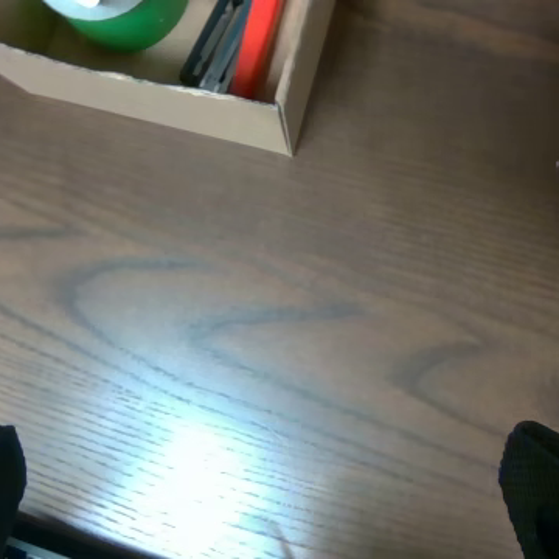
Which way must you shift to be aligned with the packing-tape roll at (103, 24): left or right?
left
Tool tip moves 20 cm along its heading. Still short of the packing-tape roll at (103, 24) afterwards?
yep
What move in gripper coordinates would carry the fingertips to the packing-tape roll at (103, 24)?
9.4 cm to the left, 8.4 cm up, 25.8 cm forward
